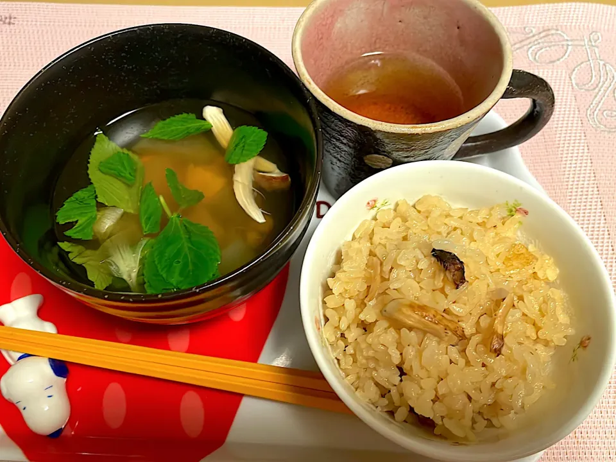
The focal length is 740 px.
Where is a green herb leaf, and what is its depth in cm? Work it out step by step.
Position in the image: (111, 183)
Edges: (96, 135), (131, 212)
Size in pixels = sqrt((131 - 96)^2 + (212 - 135)^2) = 85 px
Real size: about 3.3 cm
Distance from the camera = focal length * real size / size in pixels = 740 * 3.3 / 85 = 28.7 cm
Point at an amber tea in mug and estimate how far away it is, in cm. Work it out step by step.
Position in the image: (396, 89)
Edges: (326, 80), (462, 97)
Size in pixels = sqrt((462 - 326)^2 + (97 - 80)^2) = 137 px
Real size: about 6.0 cm
Distance from the camera = focal length * real size / size in pixels = 740 * 6.0 / 137 = 32.4 cm
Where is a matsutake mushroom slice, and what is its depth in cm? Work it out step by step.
Position in the image: (239, 169)
Edges: (211, 106), (258, 221)
Size in pixels = sqrt((258 - 211)^2 + (221 - 106)^2) = 124 px
Real size: about 5.0 cm
Distance from the camera = focal length * real size / size in pixels = 740 * 5.0 / 124 = 29.8 cm
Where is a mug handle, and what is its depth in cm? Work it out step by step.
Position in the image: (521, 124)
Edges: (457, 159), (548, 83)
Size in pixels = sqrt((548 - 457)^2 + (159 - 83)^2) = 119 px
Real size: about 4.8 cm
Distance from the camera = focal length * real size / size in pixels = 740 * 4.8 / 119 = 29.8 cm
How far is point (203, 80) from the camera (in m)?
0.31
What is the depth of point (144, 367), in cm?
27.1
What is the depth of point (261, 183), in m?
0.30
